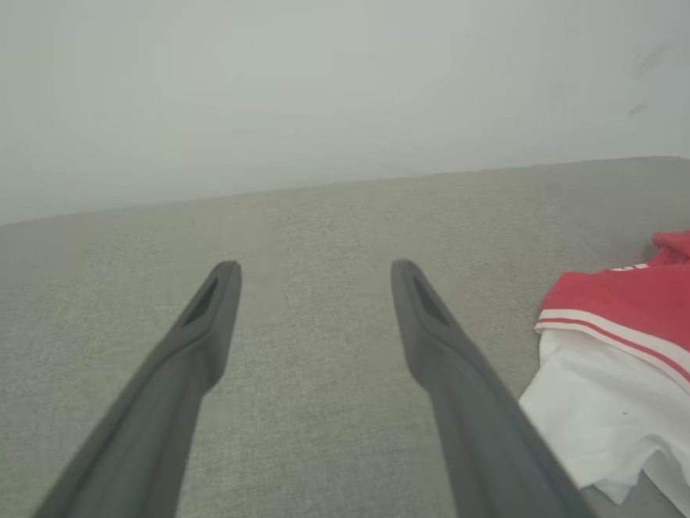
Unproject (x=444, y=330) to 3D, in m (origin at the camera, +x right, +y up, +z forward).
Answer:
(0.020, -0.015, 0.081)

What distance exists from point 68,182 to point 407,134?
0.533 metres

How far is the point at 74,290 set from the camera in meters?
0.306

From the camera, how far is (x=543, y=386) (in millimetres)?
232

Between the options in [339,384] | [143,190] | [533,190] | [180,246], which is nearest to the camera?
[339,384]

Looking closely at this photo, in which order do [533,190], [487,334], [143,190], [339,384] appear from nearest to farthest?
[339,384], [487,334], [533,190], [143,190]

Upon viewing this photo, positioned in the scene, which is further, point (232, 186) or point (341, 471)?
point (232, 186)

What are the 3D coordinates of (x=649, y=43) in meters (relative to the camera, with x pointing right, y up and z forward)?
(0.528, 0.373, 0.643)

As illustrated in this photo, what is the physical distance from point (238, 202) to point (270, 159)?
0.188 metres

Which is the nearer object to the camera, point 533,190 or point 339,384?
point 339,384

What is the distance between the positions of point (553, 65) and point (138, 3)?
0.629 m

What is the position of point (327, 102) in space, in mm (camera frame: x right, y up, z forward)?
(-28, 237, 569)

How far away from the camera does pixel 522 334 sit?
280 mm

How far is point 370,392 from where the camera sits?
0.788 ft

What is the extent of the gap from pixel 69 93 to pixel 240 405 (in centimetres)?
49.7

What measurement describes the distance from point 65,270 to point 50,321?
0.067 metres

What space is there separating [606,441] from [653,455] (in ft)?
0.107

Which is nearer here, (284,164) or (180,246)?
(180,246)

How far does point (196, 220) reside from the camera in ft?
1.310

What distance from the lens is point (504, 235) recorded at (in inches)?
14.81

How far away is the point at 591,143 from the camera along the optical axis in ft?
2.425

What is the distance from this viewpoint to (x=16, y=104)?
46.7 cm

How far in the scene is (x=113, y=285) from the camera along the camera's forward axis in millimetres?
312
